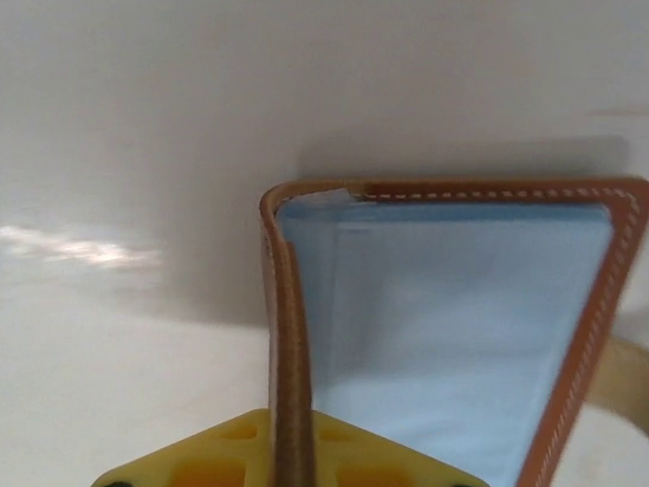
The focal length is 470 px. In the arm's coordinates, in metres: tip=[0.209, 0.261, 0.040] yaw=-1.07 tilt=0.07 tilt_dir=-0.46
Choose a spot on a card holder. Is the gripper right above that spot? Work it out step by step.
Card holder: at (452, 326)
Where the gripper would land: (283, 354)
Offset right in the image: about 0.038 m
Offset up in the image: about 0.013 m
Image right, in the arm's axes = (cos(yaw), sin(yaw)) = (cos(-1.07), sin(-1.07)) = (0.480, -0.877)
Image up, in the arm's axes = (-sin(yaw), cos(yaw)) = (0.877, 0.480)
Move = offset right * image right + offset up * image up = 0.038 * (0.480, -0.877) + 0.013 * (0.877, 0.480) = (0.030, -0.027) m
Target = tip + move = (0.209, 0.261) + (0.030, -0.027) = (0.239, 0.234) m
Distance to move = sqrt(0.030^2 + (-0.027)^2) = 0.040 m
Lined up (within 0.02 m)? 0.040 >= 0.02, so no
